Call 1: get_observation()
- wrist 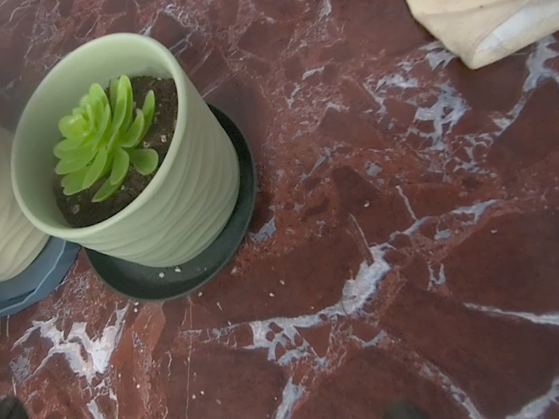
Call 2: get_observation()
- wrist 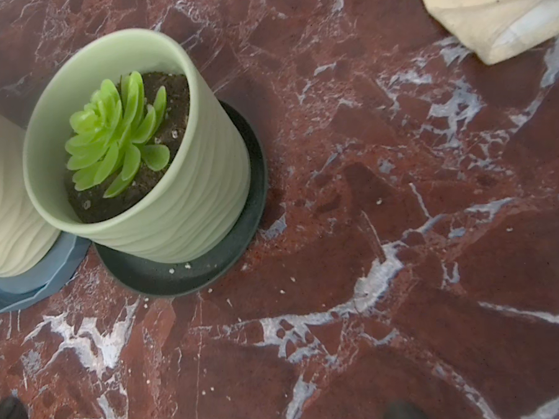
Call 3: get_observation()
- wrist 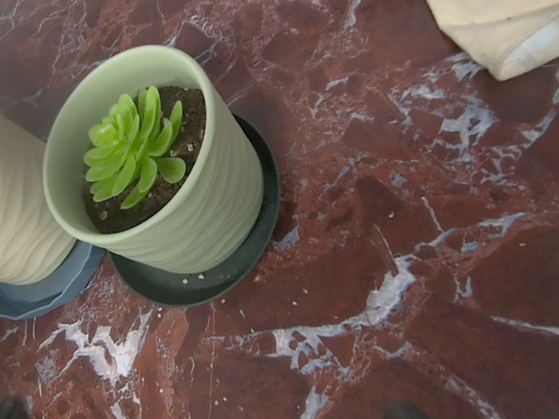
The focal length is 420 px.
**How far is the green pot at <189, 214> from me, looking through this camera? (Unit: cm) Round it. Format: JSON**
{"result_cm": 19}

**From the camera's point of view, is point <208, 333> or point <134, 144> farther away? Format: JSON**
{"result": "point <208, 333>"}

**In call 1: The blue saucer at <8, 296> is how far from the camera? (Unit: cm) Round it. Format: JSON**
{"result_cm": 28}

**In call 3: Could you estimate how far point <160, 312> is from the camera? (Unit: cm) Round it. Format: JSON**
{"result_cm": 27}

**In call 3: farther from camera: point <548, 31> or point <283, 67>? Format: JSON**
{"result": "point <283, 67>"}

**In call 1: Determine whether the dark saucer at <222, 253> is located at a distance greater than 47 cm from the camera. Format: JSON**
{"result": false}

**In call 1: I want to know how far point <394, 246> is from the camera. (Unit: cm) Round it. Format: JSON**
{"result_cm": 24}

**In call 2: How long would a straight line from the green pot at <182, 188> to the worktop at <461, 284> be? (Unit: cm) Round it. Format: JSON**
{"result_cm": 15}

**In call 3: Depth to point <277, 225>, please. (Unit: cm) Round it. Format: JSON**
{"result_cm": 27}

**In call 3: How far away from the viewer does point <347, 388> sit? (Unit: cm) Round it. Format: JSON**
{"result_cm": 24}

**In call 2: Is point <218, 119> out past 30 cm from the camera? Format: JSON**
{"result": false}

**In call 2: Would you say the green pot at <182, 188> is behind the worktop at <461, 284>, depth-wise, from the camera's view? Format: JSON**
{"result": false}

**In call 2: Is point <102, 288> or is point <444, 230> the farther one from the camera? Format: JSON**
{"result": "point <102, 288>"}

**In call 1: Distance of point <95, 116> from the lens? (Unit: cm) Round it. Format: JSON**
{"result_cm": 20}

